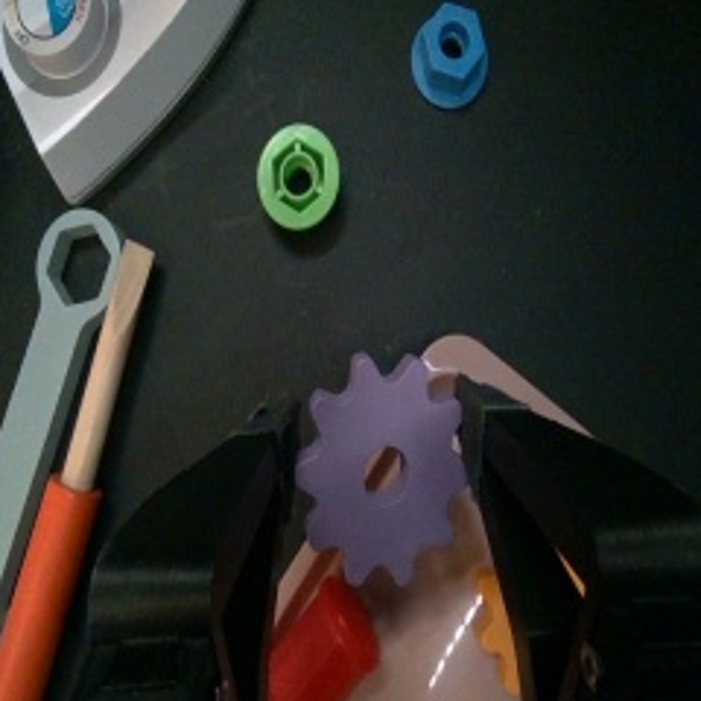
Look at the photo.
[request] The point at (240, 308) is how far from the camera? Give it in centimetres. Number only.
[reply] 18.7
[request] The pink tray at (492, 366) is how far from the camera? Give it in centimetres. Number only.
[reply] 17.3
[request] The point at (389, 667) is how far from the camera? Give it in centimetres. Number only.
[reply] 16.9
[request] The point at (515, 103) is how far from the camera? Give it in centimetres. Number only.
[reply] 19.1
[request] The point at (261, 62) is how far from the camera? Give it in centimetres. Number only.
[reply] 19.8
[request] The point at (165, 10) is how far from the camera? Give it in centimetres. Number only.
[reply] 17.7
